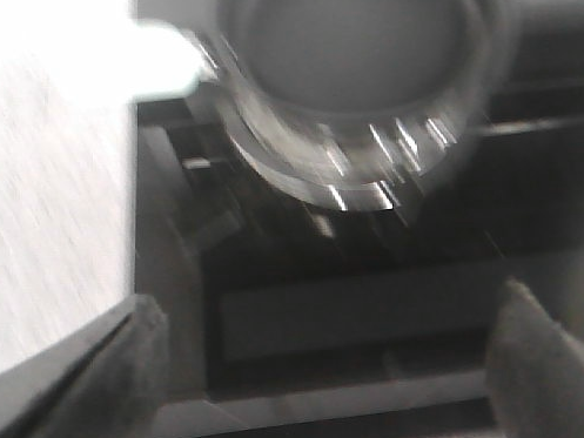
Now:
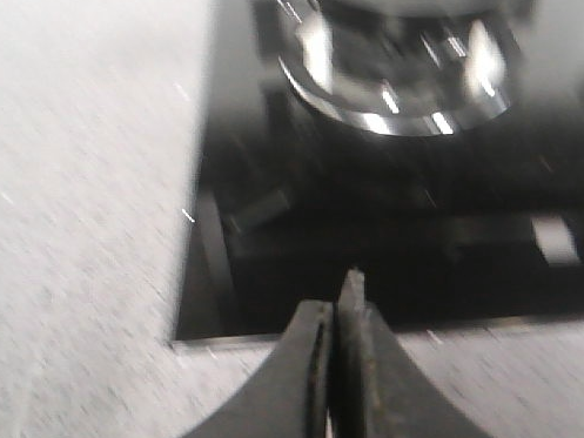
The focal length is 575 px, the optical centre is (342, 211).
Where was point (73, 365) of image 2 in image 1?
out of view
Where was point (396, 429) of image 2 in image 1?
on the gripper
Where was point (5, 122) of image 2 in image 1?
out of view
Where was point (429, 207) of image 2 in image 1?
[371, 303]
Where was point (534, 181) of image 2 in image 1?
[477, 261]
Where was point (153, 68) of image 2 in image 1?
[64, 96]
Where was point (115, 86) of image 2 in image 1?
[25, 128]
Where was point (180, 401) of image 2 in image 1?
out of view
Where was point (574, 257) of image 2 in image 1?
hidden
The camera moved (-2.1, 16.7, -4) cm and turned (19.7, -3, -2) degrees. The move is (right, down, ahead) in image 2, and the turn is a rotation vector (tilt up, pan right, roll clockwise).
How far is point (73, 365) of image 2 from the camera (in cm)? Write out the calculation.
In image 1: out of view, so can't triangulate
Depth by eye ≈ 26.8 cm
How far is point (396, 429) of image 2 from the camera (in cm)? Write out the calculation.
In image 1: it moves with the camera, so can't triangulate
Depth by eye ≈ 7.1 cm
